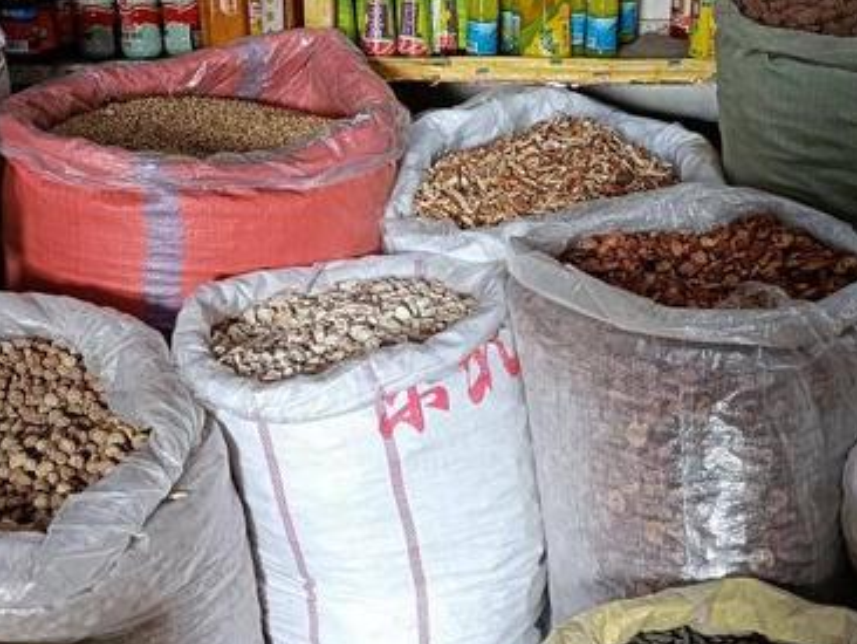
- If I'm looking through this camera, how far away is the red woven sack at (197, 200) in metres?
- approximately 2.07 metres
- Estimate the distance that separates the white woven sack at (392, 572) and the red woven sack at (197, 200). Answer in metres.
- approximately 0.55 metres
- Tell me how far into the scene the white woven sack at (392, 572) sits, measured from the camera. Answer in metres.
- approximately 1.88 metres
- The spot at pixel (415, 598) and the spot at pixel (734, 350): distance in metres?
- approximately 0.50 metres
